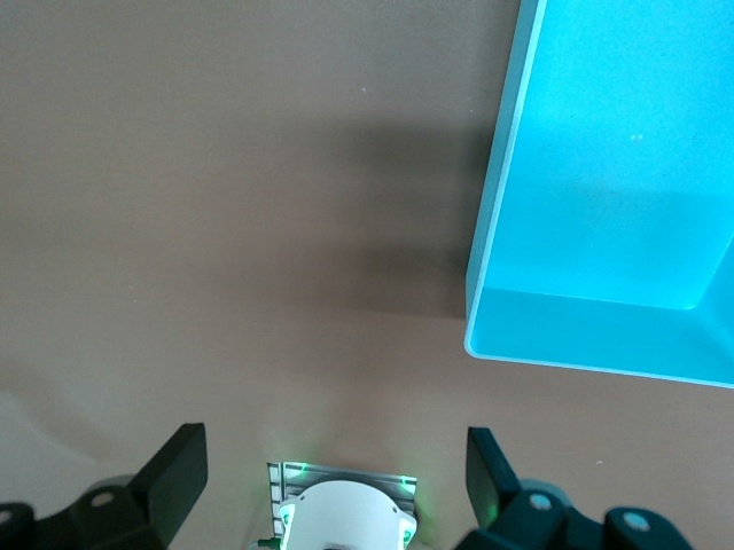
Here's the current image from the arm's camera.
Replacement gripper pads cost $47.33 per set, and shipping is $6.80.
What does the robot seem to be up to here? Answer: The gripper seems to be hovering empty near a blue bin, perhaps during a pick-and-place task.
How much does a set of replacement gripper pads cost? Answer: $47.33
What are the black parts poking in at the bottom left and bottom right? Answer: The gripper's fingers
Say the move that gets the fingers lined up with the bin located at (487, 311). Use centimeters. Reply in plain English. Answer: Correction is 11.7cm right and 0.3cm up.
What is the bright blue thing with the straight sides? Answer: An open plastic bin
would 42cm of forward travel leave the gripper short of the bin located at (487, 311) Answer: no
